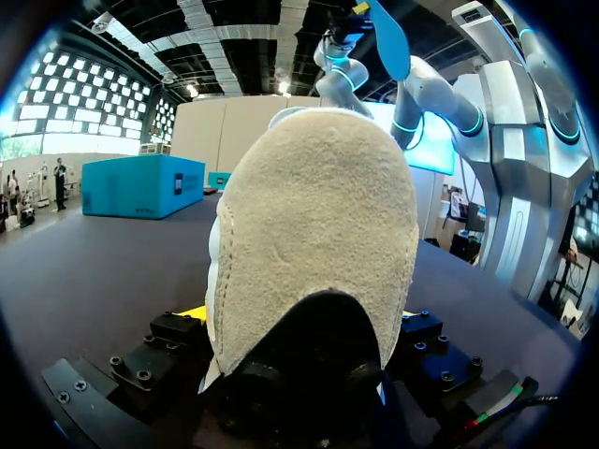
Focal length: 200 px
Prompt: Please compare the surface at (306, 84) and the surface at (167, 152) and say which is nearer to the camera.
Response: The surface at (167, 152) is closer to the camera.

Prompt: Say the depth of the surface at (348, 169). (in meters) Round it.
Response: Its depth is about 0.06 m.

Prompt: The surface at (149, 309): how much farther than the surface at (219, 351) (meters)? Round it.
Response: The gap is 0.05 m.

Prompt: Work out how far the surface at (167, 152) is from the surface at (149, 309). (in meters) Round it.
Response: Around 4.25 m.

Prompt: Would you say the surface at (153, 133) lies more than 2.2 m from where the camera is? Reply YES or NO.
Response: YES.

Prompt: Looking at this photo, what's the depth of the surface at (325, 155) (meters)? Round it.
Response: 0.06 m from the camera.

